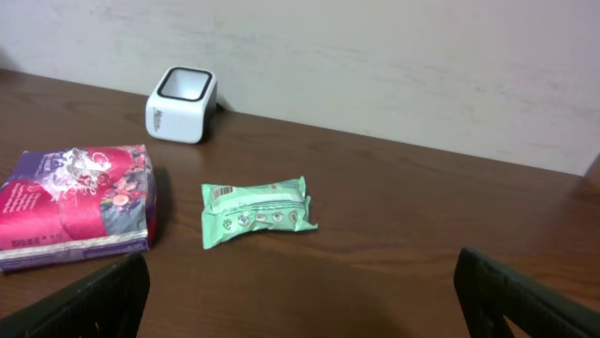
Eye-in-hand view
Pick the farther one: the surface at (468, 120) or the surface at (350, 207). -> The surface at (468, 120) is the more distant one.
At what distance from the camera does the surface at (447, 189) appear? -> 485 mm from the camera.
The surface at (108, 305) further away than the surface at (461, 301)? -> Nope.
Let me know the depth of the surface at (67, 21). -> The depth is 560 mm.
Please determine how far apart the surface at (447, 189) and the surface at (67, 21) are. -> Roughly 740 mm in a straight line.
